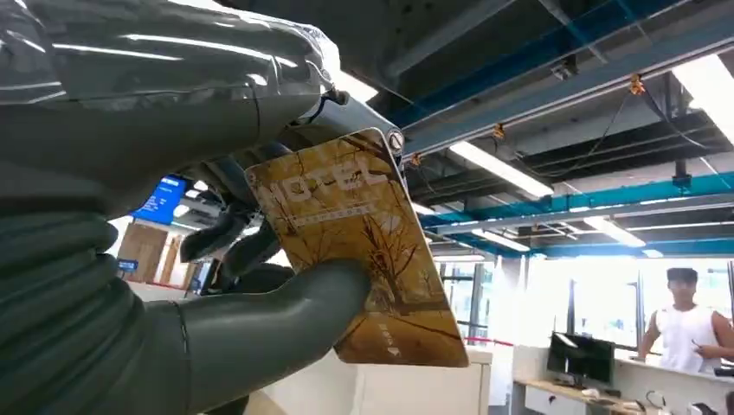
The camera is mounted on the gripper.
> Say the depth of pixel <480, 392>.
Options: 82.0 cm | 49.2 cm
49.2 cm
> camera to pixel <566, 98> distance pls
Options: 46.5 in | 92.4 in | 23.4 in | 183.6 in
92.4 in
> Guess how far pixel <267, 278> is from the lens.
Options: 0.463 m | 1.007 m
1.007 m
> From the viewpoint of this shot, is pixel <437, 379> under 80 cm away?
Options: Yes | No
Yes
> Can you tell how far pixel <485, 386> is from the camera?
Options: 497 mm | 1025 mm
497 mm
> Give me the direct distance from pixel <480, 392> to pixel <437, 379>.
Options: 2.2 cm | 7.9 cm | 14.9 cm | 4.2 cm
7.9 cm
